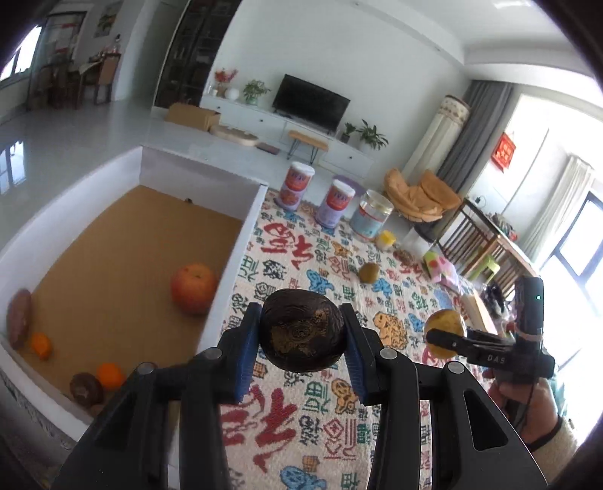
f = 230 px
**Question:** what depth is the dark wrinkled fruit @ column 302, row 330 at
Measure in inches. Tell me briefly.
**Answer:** In camera coordinates, the dark wrinkled fruit @ column 302, row 330 has a depth of 3.8 inches.

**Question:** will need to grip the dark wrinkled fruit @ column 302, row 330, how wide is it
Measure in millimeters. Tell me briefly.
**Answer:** The dark wrinkled fruit @ column 302, row 330 measures 40 millimeters across.

